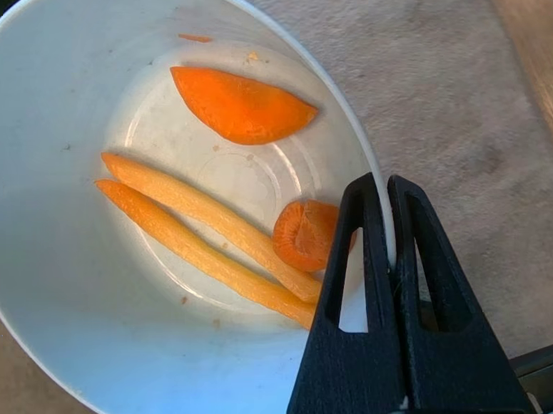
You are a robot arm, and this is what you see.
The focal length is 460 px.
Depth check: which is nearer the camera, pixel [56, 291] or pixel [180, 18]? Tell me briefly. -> Pixel [180, 18], by the look of it.
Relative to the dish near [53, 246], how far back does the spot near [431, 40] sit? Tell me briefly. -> Roughly 20.4 inches.
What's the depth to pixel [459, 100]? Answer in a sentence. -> That's 26.6 inches.
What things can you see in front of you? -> I can see a white round container with several orange vegetable-like pieces and small crumbs in it, a greyish-brown surface beneath it, and my black gripper fingers.
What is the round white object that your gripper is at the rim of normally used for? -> It is normally used for holding things such as food.
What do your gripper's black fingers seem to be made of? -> They seem to be made of black plastic.
